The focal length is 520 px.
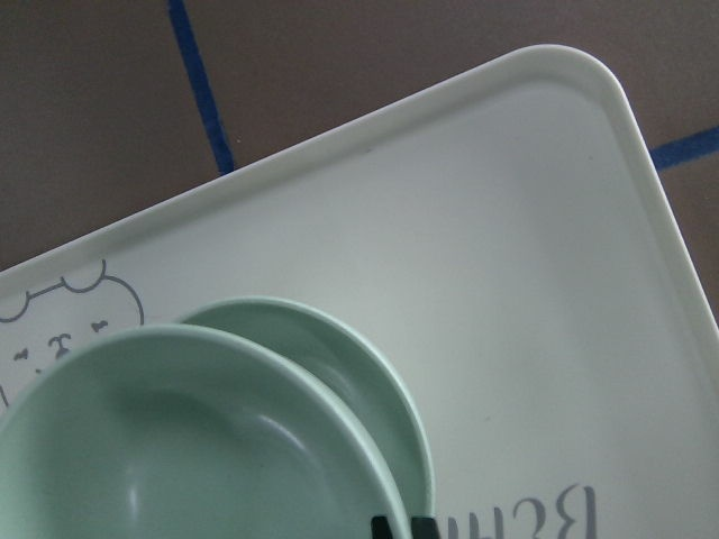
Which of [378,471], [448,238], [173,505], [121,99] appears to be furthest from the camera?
[121,99]

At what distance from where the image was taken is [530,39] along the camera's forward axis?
0.753ft

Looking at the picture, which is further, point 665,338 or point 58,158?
point 58,158

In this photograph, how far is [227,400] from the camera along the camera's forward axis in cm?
20.5

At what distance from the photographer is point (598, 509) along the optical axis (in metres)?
0.217

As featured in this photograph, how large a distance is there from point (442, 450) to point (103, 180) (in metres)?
0.226

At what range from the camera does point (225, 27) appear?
0.880 feet

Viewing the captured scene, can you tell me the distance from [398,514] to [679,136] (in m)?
0.185

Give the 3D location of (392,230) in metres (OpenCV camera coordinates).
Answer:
(0.015, -0.017, 0.242)

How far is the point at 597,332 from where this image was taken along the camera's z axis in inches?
8.61

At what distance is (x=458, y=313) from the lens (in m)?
0.233

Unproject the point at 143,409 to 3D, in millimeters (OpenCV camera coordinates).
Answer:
(-85, 55, 203)

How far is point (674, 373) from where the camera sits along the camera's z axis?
0.211m

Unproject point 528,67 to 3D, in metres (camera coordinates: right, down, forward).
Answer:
(0.073, -0.087, 0.226)

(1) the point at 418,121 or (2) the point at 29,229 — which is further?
(2) the point at 29,229

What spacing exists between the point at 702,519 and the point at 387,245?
0.562 feet

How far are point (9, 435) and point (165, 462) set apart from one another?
2.21 inches

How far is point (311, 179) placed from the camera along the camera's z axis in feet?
0.830

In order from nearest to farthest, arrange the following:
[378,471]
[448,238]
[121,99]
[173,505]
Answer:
[378,471]
[173,505]
[448,238]
[121,99]

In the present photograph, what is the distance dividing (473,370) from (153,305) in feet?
0.547

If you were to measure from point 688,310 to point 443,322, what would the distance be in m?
0.098

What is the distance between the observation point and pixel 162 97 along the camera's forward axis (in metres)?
0.277
